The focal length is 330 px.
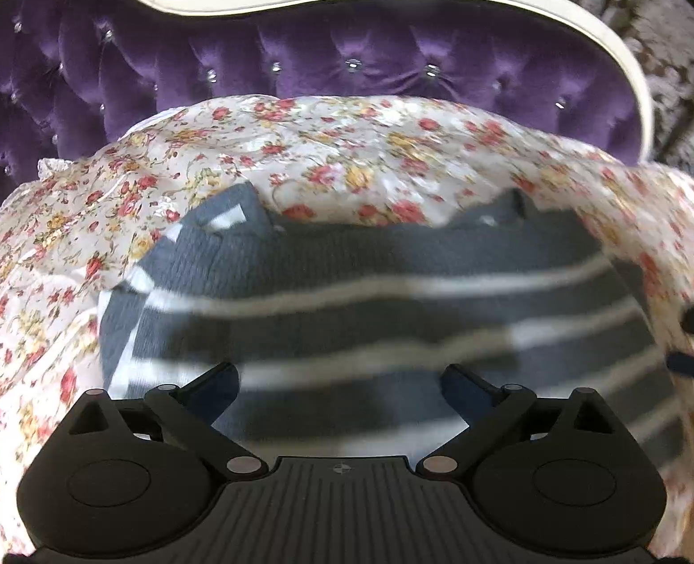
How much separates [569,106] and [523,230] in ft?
0.890

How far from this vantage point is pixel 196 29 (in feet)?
1.000

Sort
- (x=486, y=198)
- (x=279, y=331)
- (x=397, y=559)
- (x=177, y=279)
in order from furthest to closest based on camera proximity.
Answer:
1. (x=486, y=198)
2. (x=177, y=279)
3. (x=279, y=331)
4. (x=397, y=559)

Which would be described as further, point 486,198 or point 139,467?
point 486,198

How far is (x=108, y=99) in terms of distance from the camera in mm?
333

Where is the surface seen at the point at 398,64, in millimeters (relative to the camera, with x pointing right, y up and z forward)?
(61, 253, 322)

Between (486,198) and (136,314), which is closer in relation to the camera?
(136,314)

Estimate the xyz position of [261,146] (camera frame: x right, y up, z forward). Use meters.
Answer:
(-0.083, 0.133, 0.298)

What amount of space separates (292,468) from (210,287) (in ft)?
0.440

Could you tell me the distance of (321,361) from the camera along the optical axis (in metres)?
0.143

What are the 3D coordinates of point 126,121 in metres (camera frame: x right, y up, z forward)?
(-0.322, 0.239, 0.365)

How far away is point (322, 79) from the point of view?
34.7 cm

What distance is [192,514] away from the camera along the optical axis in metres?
0.042

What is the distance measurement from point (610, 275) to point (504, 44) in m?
0.290

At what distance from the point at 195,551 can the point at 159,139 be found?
0.394 metres

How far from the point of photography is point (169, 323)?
15.4 centimetres

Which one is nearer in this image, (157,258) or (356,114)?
(157,258)

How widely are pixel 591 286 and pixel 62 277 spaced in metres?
0.410

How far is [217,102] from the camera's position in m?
0.349

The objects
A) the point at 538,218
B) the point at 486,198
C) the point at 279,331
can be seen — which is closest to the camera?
the point at 279,331

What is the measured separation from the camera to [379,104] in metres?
0.336

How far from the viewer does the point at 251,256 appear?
0.622ft

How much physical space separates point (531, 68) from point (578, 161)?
0.126 m
